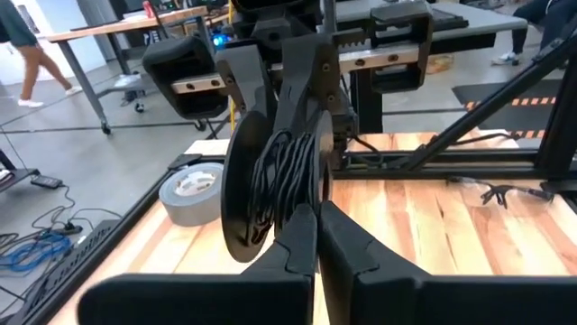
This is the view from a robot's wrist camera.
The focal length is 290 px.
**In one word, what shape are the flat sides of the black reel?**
Round

**In the tool frame, what's the up-or-down component of the offset to the flat dark spool @ (261,194) from the tool axis?**
up 0.4 centimetres

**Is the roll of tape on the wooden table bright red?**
No, the tape is grey.

**Test item: indicate whether the flat dark spool @ (261,194) is located left or right of the gripper.**
left

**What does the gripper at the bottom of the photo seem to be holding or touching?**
It seems to be holding a black reel wound with black cord.

